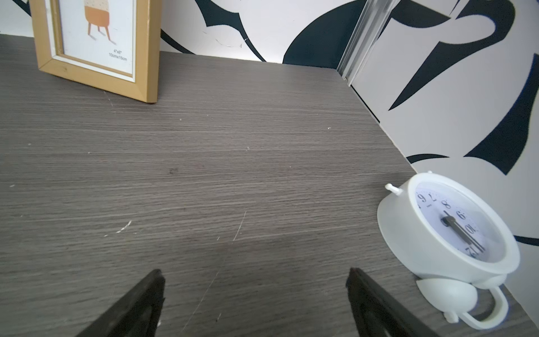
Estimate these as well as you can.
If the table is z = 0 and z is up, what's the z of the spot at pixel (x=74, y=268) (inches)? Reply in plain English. Its height is 0.0 in.
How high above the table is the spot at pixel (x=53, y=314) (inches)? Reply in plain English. Its height is 0.0 in.
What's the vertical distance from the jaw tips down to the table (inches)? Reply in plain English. I'd estimate 2.2 in.
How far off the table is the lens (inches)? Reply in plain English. The camera is at 6.2 in.
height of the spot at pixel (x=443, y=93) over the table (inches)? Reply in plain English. It's 2.3 in up.
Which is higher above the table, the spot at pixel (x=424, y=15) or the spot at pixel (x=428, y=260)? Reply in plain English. It's the spot at pixel (x=424, y=15).
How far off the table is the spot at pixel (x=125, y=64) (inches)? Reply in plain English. Its height is 1.4 in.
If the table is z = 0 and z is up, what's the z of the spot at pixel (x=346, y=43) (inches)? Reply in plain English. Its height is 1.4 in.
